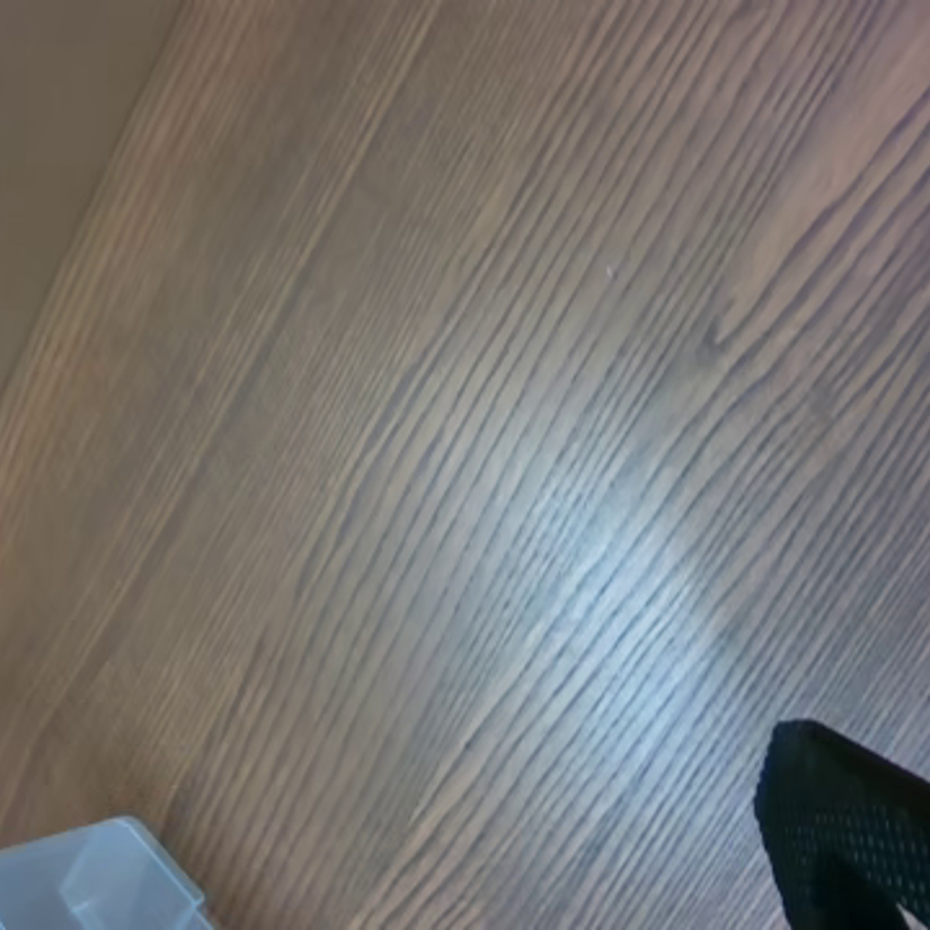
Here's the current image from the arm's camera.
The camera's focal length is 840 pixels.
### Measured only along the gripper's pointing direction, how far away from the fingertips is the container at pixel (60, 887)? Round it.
That'd be 0.23 m.

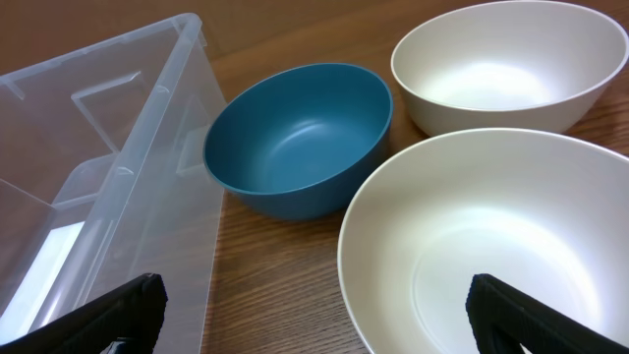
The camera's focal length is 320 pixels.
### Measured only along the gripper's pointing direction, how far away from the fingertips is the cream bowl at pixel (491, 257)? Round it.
That'd be 0.10 m.

